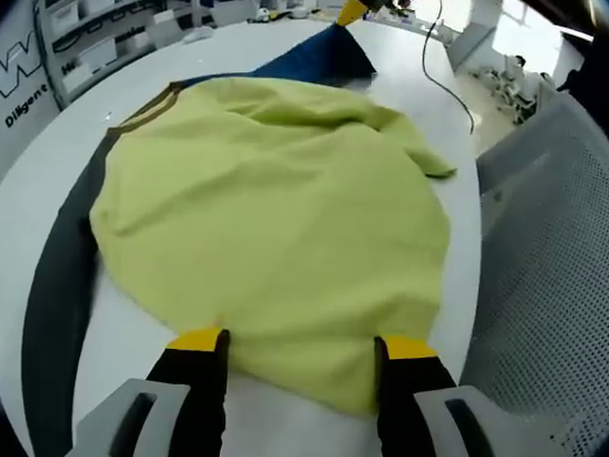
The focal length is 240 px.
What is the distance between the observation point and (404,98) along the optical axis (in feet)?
0.994

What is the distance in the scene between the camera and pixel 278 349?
118 millimetres

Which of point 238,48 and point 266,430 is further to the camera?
point 238,48

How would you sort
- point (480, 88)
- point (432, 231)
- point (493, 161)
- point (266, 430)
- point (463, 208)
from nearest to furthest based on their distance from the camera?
point (266, 430) < point (432, 231) < point (463, 208) < point (493, 161) < point (480, 88)

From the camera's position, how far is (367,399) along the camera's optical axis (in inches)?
4.02

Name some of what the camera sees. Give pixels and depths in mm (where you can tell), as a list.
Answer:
- yellow-green garment (278,200): 175 mm
- brown collar (148,112): 268 mm
- dark grey template (60,290)
- thin cable (432,79)
- white table (44,155)

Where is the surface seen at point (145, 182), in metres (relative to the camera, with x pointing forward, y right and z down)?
(0.187, -0.152, -0.045)

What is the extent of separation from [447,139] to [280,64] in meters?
0.259

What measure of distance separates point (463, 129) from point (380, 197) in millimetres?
238

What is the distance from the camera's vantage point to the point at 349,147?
0.197m

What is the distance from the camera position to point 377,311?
0.126 metres

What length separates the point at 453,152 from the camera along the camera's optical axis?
0.763 feet

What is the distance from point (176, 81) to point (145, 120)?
10.7 centimetres

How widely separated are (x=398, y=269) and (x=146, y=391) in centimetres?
14.8

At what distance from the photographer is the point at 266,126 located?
0.764 ft

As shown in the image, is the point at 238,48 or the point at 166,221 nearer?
the point at 166,221

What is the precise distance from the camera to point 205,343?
9.0cm

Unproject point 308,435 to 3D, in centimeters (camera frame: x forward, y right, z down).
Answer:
(9.1, 0.2, 11.1)
